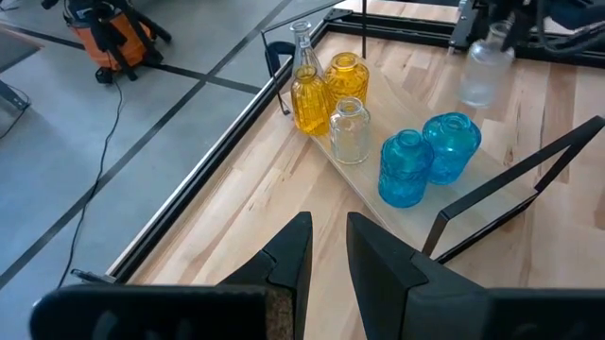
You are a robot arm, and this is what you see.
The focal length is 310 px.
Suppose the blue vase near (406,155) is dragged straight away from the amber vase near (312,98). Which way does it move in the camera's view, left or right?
right
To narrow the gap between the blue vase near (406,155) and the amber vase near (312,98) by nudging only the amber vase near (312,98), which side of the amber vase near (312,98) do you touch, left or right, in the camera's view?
left
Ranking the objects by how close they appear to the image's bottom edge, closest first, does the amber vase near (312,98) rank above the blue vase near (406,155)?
no
